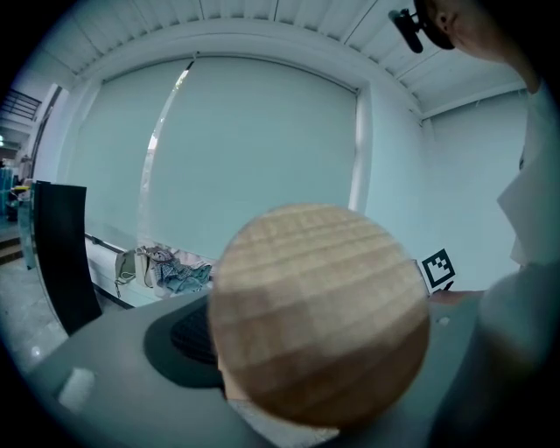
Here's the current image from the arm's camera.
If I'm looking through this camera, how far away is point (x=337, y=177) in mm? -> 1011
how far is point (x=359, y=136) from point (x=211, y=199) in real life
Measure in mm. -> 1414
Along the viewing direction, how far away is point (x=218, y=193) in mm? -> 911
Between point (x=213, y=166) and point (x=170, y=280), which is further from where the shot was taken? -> point (x=213, y=166)
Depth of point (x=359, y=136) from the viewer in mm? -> 1000
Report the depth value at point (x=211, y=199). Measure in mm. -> 909
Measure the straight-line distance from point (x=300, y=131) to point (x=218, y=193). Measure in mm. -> 813
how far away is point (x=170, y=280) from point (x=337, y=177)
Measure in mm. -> 1473
